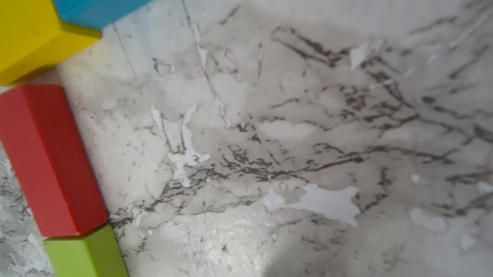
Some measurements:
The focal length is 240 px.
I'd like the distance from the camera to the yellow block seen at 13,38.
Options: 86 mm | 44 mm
86 mm
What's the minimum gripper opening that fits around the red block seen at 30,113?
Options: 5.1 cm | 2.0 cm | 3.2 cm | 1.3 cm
3.2 cm
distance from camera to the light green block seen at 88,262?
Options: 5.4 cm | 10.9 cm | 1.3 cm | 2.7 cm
10.9 cm
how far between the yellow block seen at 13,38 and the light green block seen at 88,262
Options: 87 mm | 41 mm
87 mm
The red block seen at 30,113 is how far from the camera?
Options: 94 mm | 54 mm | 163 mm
94 mm
